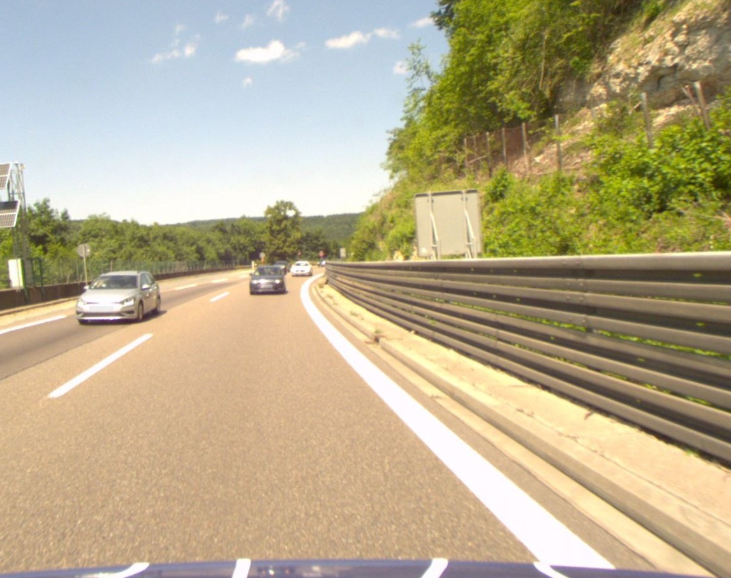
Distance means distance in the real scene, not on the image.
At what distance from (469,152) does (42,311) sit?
18.2 metres

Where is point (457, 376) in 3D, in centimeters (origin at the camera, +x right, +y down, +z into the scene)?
(104, 109, 780)

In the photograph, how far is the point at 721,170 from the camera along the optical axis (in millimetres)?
10465

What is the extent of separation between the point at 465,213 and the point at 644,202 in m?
2.93

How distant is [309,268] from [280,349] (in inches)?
1860

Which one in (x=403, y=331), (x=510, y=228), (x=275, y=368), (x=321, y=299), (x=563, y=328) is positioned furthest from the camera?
(x=321, y=299)

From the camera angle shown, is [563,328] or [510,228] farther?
[510,228]

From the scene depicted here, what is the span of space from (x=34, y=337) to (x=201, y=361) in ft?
20.5

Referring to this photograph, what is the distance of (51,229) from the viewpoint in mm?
51033

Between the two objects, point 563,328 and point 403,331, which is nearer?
point 563,328

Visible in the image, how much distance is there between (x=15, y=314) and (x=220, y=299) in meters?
8.95

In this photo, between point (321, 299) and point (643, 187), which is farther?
point (321, 299)

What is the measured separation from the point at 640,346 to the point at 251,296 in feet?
76.1

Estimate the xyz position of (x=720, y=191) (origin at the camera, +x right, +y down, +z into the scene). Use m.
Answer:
(5.49, -1.60, 10.78)

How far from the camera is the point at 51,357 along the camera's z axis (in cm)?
1011

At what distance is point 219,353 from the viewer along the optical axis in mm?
10609

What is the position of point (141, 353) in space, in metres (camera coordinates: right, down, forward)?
(-4.31, 1.24, 10.45)

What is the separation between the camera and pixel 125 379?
318 inches

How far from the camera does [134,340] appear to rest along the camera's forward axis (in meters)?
12.2

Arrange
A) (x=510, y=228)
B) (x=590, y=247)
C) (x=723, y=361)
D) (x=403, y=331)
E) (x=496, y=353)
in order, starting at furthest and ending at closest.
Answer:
1. (x=510, y=228)
2. (x=403, y=331)
3. (x=590, y=247)
4. (x=496, y=353)
5. (x=723, y=361)

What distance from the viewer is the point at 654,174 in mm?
11941

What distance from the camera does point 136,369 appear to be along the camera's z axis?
28.9 feet

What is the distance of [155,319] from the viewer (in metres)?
16.9
